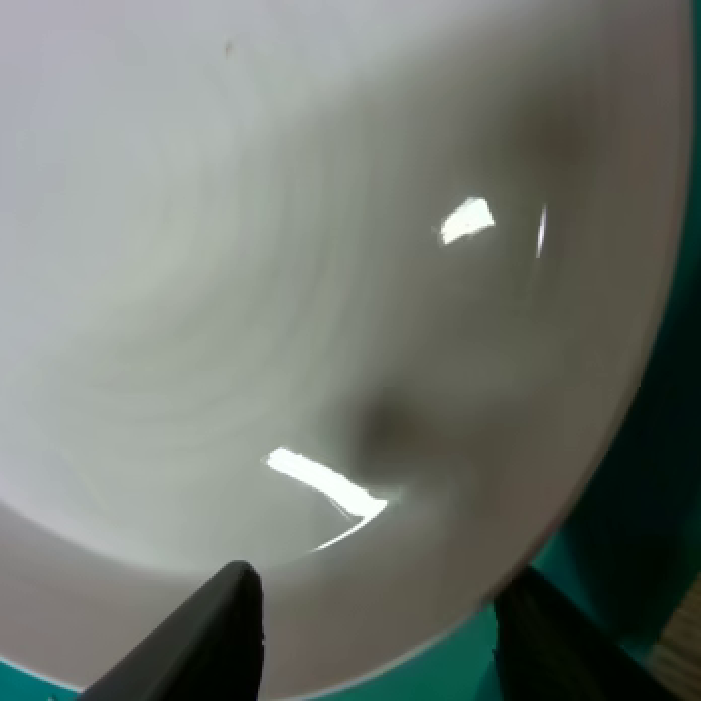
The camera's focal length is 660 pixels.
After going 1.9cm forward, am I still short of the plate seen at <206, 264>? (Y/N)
Y
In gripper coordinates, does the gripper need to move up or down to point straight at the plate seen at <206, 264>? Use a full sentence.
For pointing at the plate seen at <206, 264>, the required vertical shift in the tool frame is up.
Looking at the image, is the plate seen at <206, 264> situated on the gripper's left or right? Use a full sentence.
To reach the plate seen at <206, 264>, the hand has to go left.
